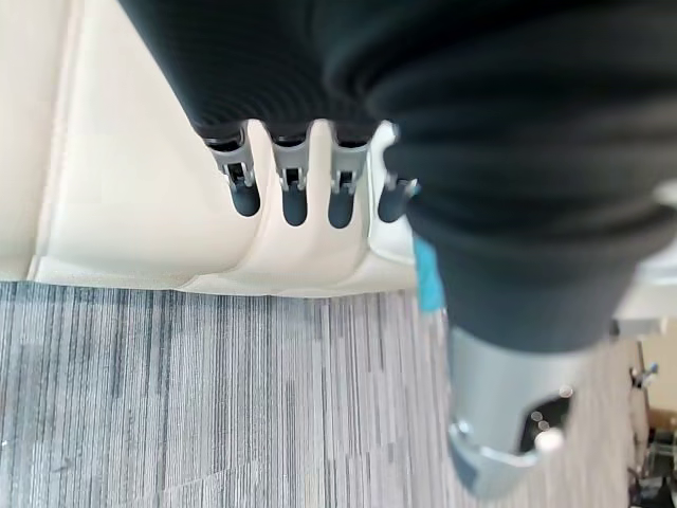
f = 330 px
point <527, 344> vs point <405, 343> farther	Point <405, 343>
more remote of point <323, 430> and point <144, 443>	Point <323, 430>
camera depth of point <419, 20>	0.043 meters
measured depth of point <102, 337>	0.552 meters
Euclidean distance point <323, 430> to point <527, 344>	0.898 meters
point <72, 364> camera depth	0.521 meters
